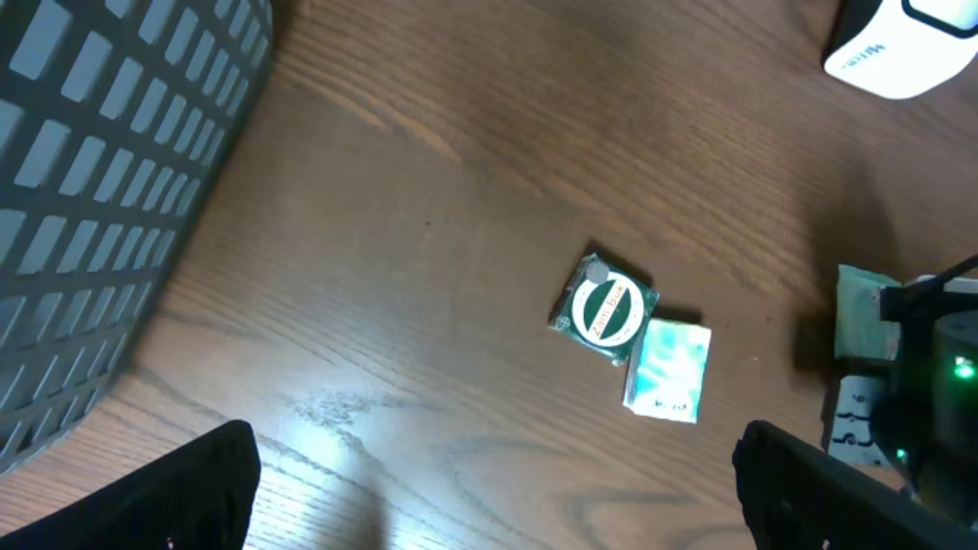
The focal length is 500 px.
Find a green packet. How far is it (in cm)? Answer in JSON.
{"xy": [605, 303], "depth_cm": 37.7}
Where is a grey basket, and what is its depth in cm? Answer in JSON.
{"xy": [133, 75], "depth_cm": 21.3}
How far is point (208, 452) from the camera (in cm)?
8.3
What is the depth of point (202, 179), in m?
0.331
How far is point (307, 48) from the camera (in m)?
0.379
